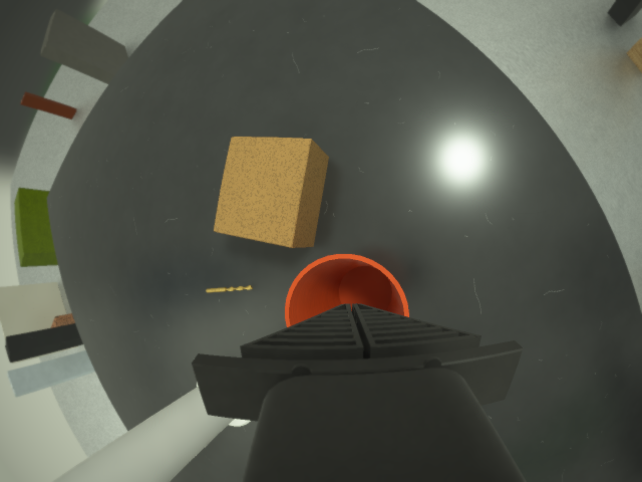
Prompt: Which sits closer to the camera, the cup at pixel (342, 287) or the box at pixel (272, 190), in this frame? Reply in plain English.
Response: The box, it seems.

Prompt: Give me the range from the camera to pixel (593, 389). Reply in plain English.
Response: Pixel (593, 389) sits about 18.6 cm away.

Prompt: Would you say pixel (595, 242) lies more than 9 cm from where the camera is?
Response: yes

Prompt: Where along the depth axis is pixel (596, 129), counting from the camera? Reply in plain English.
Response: Around 72.7 cm.

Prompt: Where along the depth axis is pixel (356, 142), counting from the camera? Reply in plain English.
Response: Looks like 27.4 cm.

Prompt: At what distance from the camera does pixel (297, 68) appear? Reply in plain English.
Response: 29.4 cm from the camera.

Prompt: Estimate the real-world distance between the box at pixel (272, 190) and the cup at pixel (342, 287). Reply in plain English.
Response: Somewhere around 11.5 cm.

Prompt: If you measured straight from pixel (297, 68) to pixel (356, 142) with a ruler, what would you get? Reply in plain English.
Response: It comes to 12.5 cm.

